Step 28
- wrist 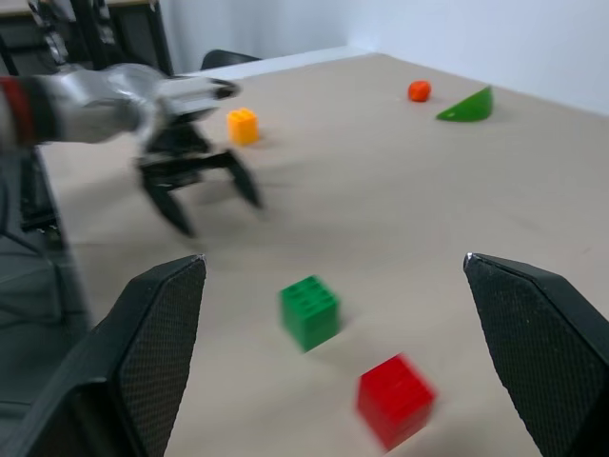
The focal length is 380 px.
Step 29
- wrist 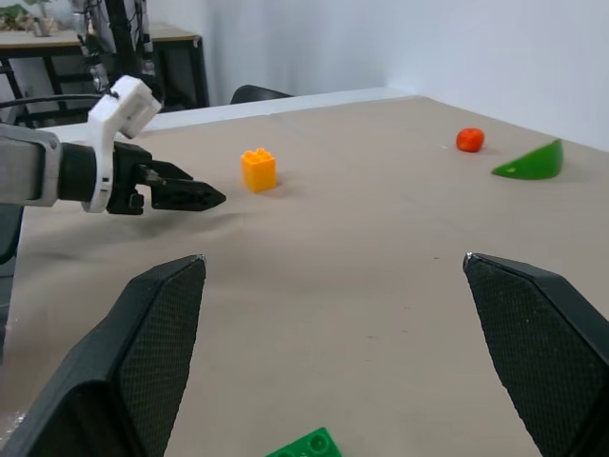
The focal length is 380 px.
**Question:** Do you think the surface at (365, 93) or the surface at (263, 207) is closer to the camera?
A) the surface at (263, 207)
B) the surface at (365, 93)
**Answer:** A)

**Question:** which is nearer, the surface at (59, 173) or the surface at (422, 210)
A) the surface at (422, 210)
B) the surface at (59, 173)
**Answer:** B)

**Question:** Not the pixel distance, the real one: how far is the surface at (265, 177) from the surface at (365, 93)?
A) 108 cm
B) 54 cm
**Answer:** B)

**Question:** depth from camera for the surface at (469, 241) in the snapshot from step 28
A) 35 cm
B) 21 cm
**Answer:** A)

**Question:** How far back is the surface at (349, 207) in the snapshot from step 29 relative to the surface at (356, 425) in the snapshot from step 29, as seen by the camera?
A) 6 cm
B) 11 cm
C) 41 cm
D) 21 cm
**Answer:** D)

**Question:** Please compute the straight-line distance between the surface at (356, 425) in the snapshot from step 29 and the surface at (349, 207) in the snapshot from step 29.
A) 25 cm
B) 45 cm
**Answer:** A)

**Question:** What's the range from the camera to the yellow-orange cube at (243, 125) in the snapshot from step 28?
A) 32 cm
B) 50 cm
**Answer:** B)

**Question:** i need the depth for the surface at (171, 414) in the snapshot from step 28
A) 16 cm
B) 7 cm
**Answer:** B)

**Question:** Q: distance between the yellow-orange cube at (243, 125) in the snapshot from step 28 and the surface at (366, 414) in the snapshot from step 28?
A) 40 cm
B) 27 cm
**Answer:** A)

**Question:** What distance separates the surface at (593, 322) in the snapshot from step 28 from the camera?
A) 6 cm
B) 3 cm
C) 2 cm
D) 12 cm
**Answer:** A)

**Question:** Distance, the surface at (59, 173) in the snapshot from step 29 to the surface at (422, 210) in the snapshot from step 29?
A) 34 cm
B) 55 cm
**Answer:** A)

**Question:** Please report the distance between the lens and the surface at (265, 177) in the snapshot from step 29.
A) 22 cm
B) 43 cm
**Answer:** B)

